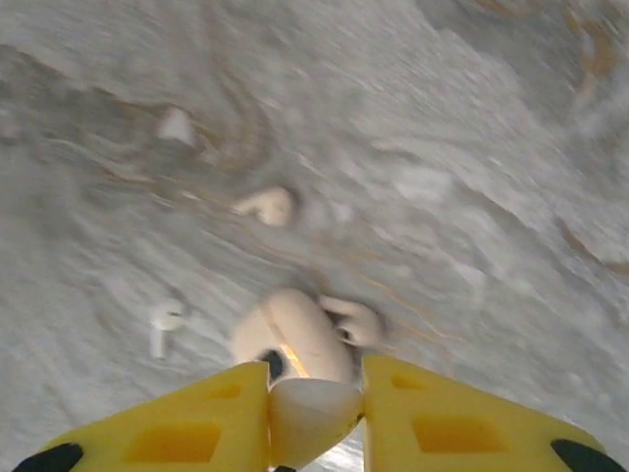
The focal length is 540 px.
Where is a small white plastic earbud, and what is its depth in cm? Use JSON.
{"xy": [274, 204], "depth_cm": 24.1}
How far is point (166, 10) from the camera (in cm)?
29.2
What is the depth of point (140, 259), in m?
0.28
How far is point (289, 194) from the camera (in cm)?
24.4
